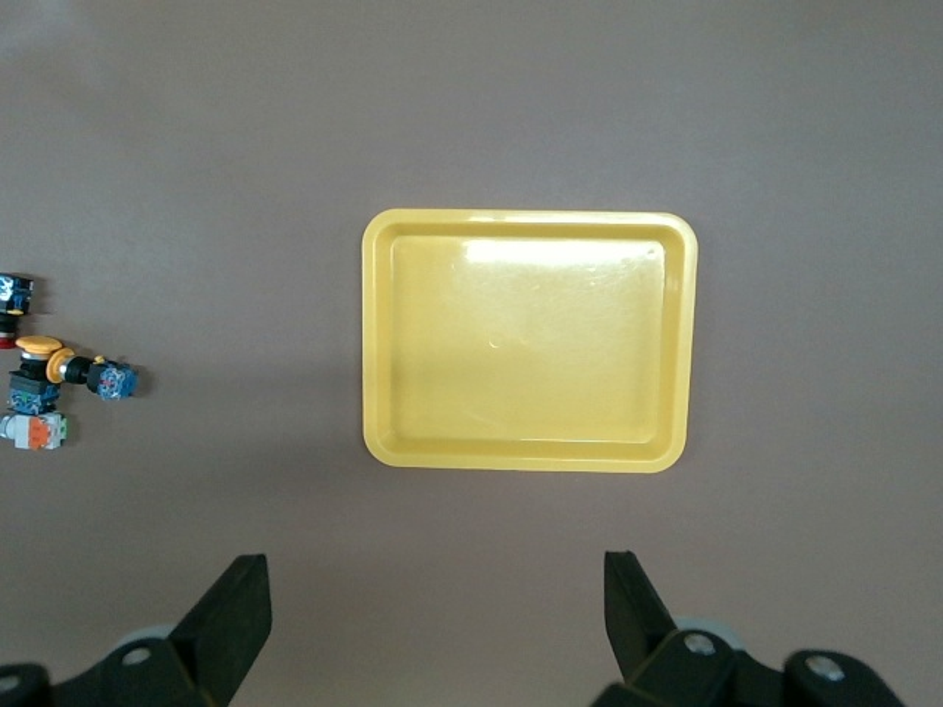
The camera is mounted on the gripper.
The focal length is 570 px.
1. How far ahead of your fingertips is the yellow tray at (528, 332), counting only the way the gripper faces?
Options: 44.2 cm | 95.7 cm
44.2 cm
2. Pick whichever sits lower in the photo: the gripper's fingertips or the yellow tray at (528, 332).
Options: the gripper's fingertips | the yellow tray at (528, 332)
the gripper's fingertips
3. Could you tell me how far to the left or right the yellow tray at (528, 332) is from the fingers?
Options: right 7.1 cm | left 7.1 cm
right 7.1 cm
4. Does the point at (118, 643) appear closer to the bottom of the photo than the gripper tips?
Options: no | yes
yes
